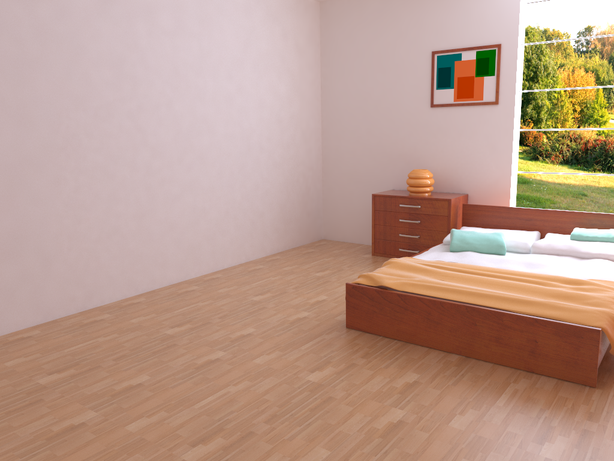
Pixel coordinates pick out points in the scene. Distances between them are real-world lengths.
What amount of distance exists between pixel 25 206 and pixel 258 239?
2.29m

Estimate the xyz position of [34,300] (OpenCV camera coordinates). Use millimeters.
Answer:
(-1812, 464, 3536)

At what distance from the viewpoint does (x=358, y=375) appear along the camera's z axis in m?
2.74

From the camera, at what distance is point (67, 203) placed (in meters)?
3.65

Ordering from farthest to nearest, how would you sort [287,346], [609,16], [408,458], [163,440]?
[609,16]
[287,346]
[163,440]
[408,458]

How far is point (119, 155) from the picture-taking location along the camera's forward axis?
3.94m

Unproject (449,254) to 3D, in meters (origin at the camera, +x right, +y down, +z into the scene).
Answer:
(1.06, 0.18, 3.96)

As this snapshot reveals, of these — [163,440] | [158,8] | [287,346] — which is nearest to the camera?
[163,440]

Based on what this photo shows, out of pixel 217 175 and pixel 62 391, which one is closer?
pixel 62 391

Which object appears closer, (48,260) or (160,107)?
(48,260)

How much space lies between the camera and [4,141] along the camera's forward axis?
130 inches

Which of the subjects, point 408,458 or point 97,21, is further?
point 97,21

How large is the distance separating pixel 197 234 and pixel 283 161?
134 centimetres

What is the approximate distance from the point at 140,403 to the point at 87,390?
0.33 m

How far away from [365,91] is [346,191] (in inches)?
42.5

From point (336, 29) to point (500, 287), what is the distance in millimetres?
3620

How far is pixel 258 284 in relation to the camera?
440cm

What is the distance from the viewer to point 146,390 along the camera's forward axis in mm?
2629

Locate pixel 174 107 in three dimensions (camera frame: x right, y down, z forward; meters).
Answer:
(-1.07, -1.00, 4.30)

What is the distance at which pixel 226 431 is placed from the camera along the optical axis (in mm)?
2257

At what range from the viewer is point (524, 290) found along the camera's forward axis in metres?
3.02

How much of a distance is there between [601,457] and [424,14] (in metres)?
4.18

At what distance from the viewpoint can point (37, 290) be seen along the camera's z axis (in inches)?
140
